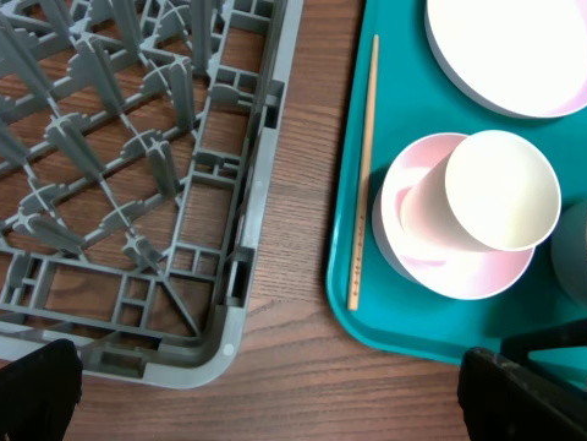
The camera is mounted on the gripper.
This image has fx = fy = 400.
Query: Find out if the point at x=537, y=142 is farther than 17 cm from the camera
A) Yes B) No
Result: A
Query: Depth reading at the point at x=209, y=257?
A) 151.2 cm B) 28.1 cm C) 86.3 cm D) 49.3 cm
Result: B
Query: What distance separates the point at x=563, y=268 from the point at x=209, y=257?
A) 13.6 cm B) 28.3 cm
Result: B
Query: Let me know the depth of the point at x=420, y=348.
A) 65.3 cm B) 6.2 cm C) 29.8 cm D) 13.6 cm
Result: C
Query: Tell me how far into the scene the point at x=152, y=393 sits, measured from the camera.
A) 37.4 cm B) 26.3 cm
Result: B
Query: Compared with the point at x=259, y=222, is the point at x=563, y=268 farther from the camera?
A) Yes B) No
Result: A
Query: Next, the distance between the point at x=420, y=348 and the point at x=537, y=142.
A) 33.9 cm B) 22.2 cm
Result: B
